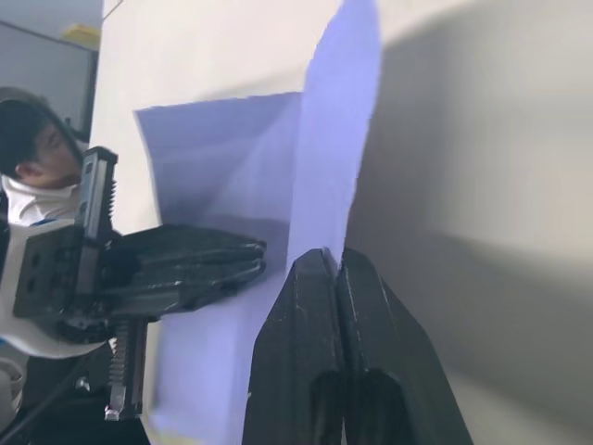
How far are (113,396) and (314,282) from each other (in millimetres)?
138

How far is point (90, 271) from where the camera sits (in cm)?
14.5

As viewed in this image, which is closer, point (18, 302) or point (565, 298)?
point (565, 298)

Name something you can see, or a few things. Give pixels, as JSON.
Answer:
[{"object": "sheet", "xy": [337, 130]}]

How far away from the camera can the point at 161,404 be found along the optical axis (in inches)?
7.17

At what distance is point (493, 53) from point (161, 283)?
0.421 ft

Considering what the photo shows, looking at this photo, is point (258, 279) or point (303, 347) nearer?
point (303, 347)

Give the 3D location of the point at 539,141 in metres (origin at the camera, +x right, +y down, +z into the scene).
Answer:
(0.055, -0.018, 0.080)

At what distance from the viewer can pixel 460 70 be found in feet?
0.31

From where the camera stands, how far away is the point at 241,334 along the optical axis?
15.2 centimetres

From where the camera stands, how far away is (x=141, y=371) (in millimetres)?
165

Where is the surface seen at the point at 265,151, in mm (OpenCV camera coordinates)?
(-13, -28, 151)

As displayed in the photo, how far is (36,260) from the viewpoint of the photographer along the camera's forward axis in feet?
0.47

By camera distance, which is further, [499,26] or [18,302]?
[18,302]

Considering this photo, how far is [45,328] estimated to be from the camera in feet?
0.49

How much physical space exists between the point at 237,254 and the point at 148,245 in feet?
0.13

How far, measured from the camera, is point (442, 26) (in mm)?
101

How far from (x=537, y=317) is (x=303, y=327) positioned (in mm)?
52
